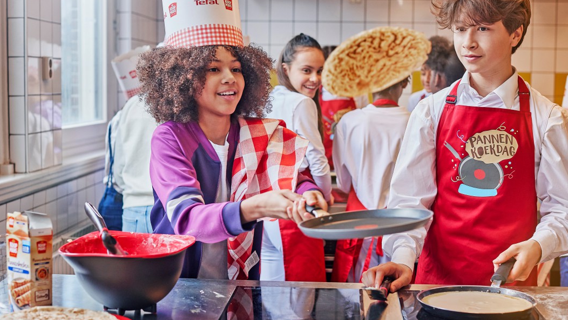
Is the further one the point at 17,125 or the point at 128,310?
the point at 17,125

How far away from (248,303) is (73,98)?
2.49 metres

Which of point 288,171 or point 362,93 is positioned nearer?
point 288,171

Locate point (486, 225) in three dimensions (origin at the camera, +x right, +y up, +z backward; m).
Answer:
(0.53, -0.17, -1.61)

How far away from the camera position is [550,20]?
4491mm

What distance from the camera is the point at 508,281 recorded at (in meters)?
1.37

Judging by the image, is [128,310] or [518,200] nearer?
[128,310]

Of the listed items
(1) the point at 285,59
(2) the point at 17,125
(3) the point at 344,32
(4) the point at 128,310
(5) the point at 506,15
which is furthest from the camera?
(3) the point at 344,32

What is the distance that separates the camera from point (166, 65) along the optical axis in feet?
5.37

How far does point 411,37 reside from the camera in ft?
9.00

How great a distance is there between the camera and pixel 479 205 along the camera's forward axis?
1.62 metres

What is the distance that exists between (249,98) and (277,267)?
1.14m

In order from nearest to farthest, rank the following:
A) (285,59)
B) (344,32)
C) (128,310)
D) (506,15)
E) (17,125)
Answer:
(128,310)
(506,15)
(17,125)
(285,59)
(344,32)

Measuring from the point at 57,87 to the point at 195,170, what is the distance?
60.1 inches

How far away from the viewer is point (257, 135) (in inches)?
65.4

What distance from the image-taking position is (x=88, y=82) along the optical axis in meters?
3.59

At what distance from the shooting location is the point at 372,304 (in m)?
1.28

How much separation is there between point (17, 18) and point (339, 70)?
54.3 inches

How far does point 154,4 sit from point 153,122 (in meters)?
2.06

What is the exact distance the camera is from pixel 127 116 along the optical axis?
2.63m

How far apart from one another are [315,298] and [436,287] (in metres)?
0.28

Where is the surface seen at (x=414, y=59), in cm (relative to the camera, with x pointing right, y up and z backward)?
(58, 45, -276)

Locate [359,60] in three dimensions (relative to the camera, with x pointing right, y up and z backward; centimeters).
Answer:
(35, 46, -285)
